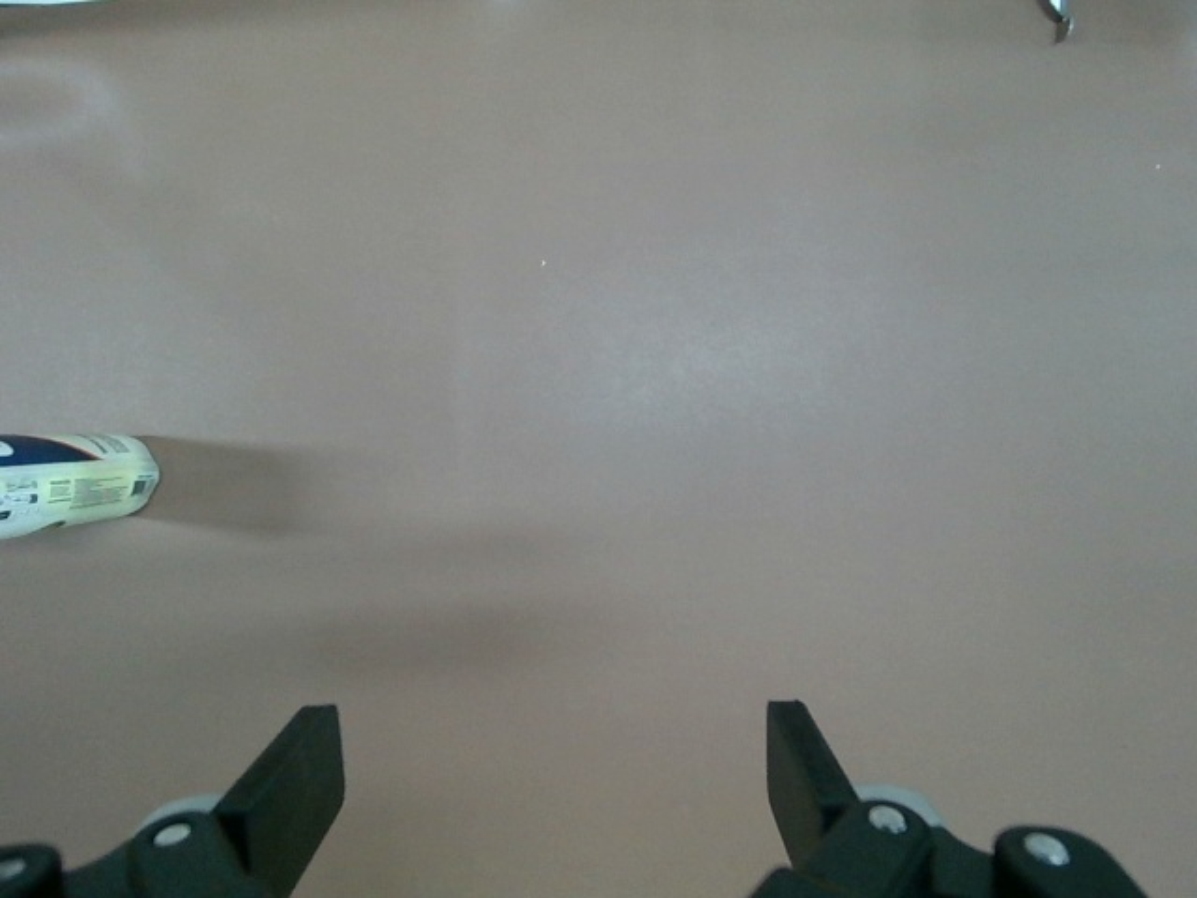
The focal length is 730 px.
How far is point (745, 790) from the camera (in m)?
0.666
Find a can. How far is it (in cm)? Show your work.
Location: (77, 477)
Edges: (80, 434), (80, 522)
Size in the image = 522 − 434 = 88 px
Physical size ≈ 6.7 cm
Depth = focal length × physical size / size in the image = 730 × 6.7 / 88 = 55.6 cm
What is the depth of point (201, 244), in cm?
63.5
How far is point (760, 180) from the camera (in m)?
0.647
